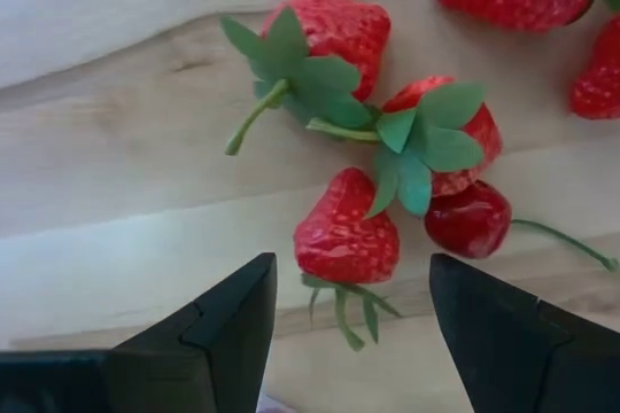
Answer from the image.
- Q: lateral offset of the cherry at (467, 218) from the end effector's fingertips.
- Roughly 2.9 cm to the right for the cherry at (467, 218).
